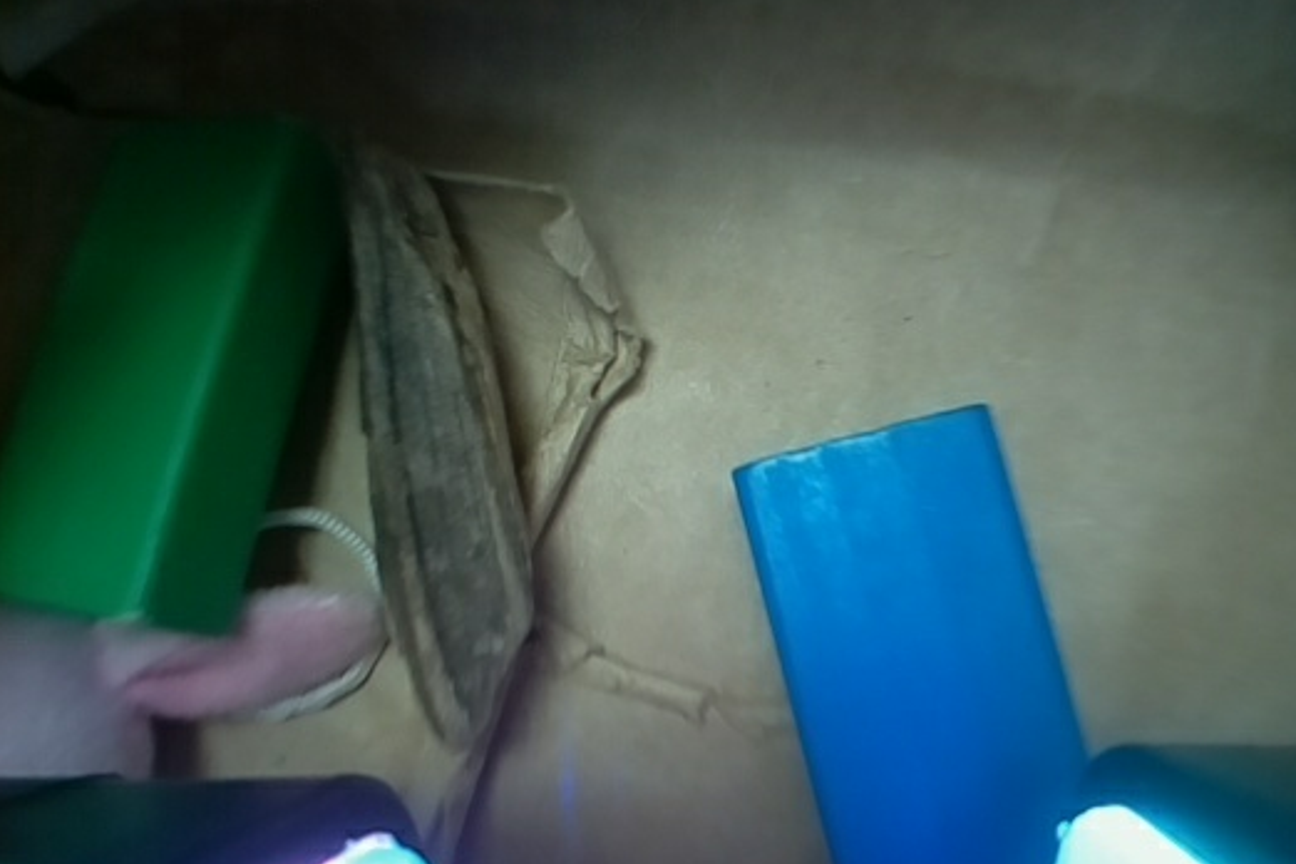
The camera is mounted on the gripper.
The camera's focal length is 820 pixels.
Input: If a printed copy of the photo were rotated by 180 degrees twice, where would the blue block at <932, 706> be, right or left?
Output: Right.
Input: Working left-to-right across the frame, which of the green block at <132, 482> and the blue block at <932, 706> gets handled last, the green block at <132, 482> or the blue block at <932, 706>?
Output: The blue block.
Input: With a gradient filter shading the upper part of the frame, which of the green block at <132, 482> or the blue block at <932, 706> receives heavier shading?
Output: The green block.
